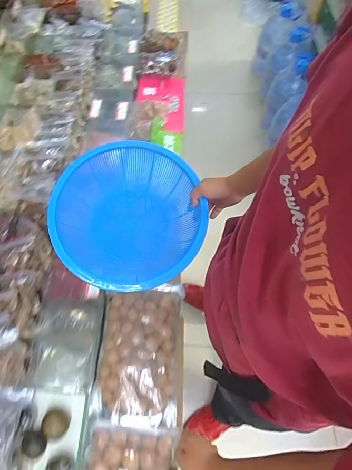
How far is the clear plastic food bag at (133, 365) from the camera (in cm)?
75.8
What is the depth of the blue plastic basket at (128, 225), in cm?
72.9
